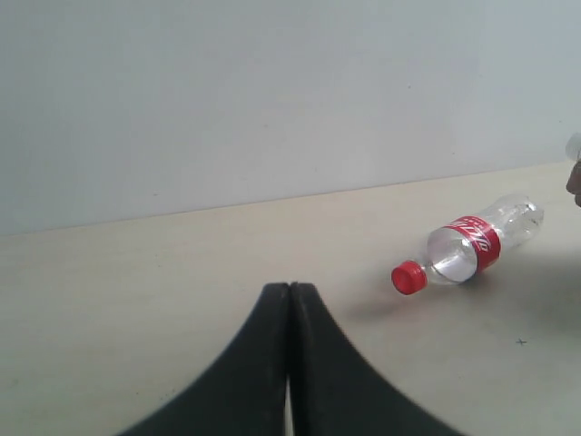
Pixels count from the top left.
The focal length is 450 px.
> How much farther from the viewer is the surface at <241, 167> than the surface at <505, 242>? (Unit: centimetres)
17.7 cm
> Is the surface at <307, 124> at less than 100 cm from the camera? Answer yes or no.
yes
> If I'm looking through this camera, how far away is the surface at <193, 22>? (Unit: centimetres)
57.6 cm
> What distance separates the surface at <84, 22> from the camera? (Unit: centimetres)
55.1 cm
